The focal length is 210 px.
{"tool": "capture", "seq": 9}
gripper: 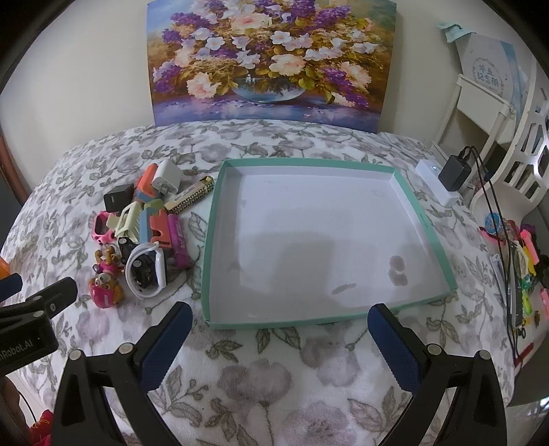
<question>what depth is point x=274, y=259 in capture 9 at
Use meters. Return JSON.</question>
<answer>{"answer_m": 0.237}</answer>
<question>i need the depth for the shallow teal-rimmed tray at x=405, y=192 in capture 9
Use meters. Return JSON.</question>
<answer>{"answer_m": 0.299}</answer>
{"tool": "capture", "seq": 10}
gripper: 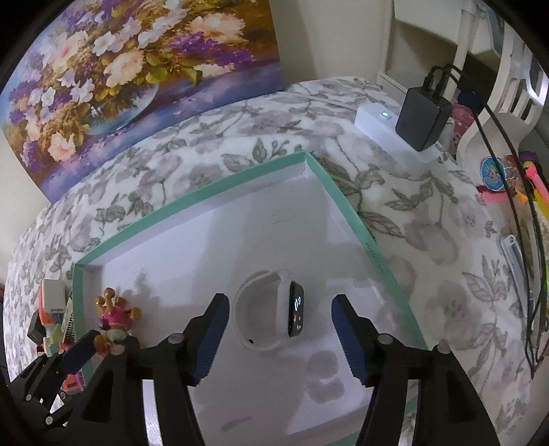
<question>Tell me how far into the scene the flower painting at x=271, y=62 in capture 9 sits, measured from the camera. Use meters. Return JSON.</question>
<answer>{"answer_m": 0.346}</answer>
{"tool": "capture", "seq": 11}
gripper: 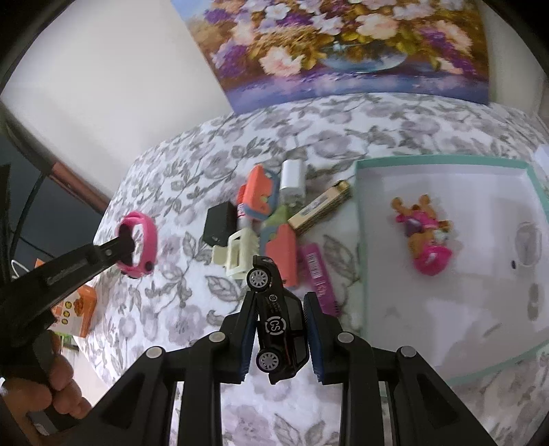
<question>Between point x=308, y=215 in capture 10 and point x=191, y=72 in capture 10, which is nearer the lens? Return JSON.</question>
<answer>{"answer": "point x=308, y=215 in capture 10"}</answer>
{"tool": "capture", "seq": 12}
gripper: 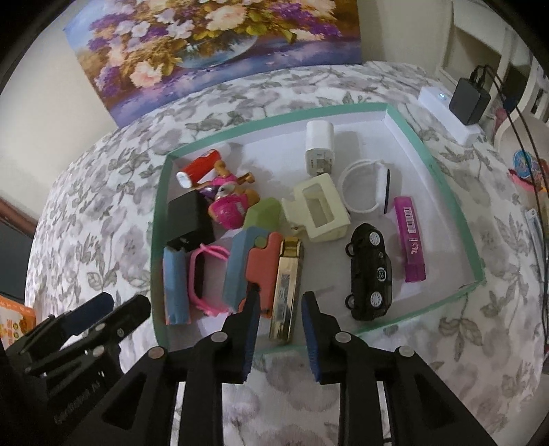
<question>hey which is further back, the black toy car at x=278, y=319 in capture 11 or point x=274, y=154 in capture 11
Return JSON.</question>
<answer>{"answer": "point x=274, y=154 in capture 11"}</answer>
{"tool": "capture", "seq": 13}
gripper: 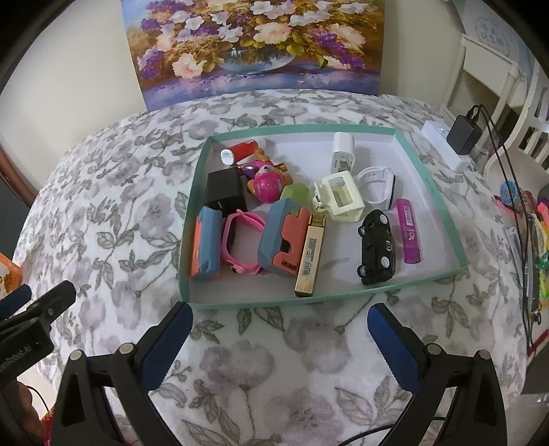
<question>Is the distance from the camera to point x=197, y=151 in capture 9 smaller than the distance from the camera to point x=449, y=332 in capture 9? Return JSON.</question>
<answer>{"answer": false}</answer>
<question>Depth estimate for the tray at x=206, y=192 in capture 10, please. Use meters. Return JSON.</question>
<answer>{"answer_m": 0.183}</answer>
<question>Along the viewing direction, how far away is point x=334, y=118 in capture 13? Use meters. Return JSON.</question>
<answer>{"answer_m": 0.320}</answer>
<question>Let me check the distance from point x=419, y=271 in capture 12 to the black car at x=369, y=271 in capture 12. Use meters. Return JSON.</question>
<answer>{"answer_m": 0.055}</answer>
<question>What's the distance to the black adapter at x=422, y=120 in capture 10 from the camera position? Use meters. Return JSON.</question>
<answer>{"answer_m": 0.149}</answer>
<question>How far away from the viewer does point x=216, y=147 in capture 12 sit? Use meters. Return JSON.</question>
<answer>{"answer_m": 0.237}</answer>
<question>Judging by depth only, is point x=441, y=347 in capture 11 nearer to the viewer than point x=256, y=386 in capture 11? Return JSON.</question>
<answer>{"answer": true}</answer>
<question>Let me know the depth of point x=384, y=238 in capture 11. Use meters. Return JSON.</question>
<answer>{"answer_m": 0.198}</answer>
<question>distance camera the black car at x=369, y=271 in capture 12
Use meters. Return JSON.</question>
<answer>{"answer_m": 0.141}</answer>
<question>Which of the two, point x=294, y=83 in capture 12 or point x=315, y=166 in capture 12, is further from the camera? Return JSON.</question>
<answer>{"answer": "point x=294, y=83 in capture 12"}</answer>
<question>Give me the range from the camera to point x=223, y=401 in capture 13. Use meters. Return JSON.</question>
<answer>{"answer_m": 0.148}</answer>
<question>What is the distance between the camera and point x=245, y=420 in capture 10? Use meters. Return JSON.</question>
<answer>{"answer_m": 0.120}</answer>
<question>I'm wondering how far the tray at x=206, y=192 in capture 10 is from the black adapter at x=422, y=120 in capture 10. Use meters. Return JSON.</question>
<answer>{"answer_m": 0.227}</answer>
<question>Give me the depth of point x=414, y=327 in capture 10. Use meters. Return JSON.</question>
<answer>{"answer_m": 0.116}</answer>
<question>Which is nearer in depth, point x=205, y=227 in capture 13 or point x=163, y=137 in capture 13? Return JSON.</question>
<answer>{"answer": "point x=205, y=227 in capture 13"}</answer>
